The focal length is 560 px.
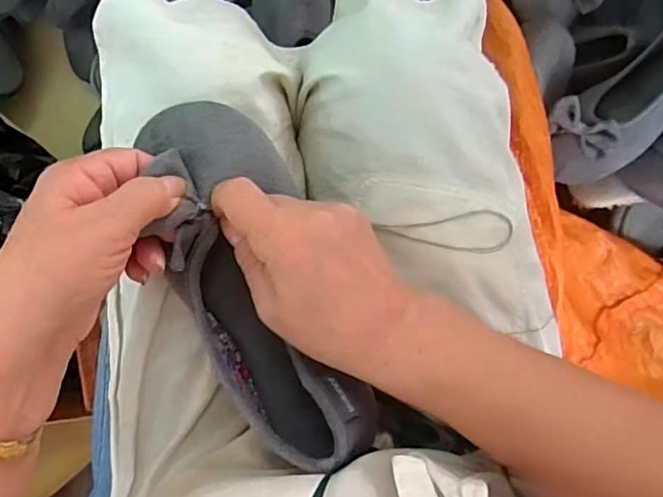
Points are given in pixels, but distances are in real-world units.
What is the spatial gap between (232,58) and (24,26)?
51.9 cm

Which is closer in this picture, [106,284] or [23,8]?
[106,284]

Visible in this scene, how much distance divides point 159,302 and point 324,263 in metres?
0.129

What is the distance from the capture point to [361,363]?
0.296m

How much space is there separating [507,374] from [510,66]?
0.326m

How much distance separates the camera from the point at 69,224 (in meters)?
0.252

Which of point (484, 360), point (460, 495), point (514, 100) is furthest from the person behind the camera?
point (514, 100)

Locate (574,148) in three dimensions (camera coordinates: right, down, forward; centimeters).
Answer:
(25.3, -10.8, 59.2)

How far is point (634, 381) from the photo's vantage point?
0.736 metres

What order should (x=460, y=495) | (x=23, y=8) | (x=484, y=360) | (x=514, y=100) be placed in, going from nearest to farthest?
(x=460, y=495) < (x=484, y=360) < (x=514, y=100) < (x=23, y=8)

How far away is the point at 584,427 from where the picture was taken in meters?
0.312

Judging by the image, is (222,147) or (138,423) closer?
(222,147)

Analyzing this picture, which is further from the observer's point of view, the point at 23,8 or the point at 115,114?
the point at 23,8

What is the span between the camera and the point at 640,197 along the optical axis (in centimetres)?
64.6

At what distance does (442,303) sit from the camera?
1.024ft

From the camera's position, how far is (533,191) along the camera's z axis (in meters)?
0.525

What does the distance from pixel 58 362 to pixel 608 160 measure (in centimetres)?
54.3

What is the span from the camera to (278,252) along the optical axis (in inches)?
11.09

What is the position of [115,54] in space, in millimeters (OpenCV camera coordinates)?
(-141, -127, 347)

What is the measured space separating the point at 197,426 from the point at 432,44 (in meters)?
0.288

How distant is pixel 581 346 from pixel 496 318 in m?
0.320

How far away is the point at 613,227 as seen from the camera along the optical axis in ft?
2.204

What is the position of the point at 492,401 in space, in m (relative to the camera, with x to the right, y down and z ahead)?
(0.084, 0.078, 0.307)
